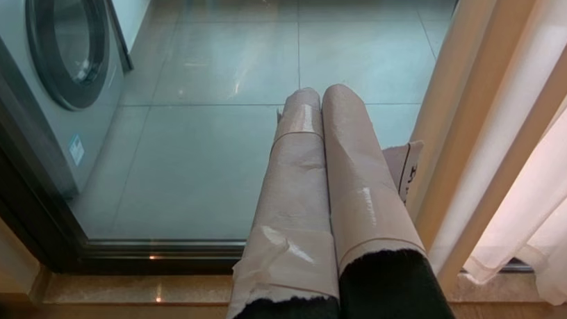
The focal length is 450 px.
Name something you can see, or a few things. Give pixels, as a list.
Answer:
- washing machine (39, 23)

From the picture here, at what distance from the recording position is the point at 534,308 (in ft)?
4.020

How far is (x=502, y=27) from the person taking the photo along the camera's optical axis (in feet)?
1.432

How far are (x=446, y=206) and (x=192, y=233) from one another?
0.741m

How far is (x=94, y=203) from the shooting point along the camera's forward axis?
112.0 centimetres

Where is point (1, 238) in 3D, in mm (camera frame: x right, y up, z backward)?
(-642, -178, -1024)

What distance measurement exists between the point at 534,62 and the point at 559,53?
3.1 centimetres

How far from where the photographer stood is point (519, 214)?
3.247ft

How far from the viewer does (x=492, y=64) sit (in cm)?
46.8

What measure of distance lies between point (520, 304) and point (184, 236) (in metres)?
0.928

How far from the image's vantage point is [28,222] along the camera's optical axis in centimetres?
102.6

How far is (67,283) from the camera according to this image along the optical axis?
1.215 meters

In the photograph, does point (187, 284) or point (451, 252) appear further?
point (187, 284)

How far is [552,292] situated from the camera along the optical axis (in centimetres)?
118.6

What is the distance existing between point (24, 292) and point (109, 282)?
0.197 metres

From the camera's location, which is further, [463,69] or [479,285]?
[479,285]

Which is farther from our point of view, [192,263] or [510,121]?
[192,263]

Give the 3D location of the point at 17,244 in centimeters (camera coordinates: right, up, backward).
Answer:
(-63.7, -20.3, -107.9)
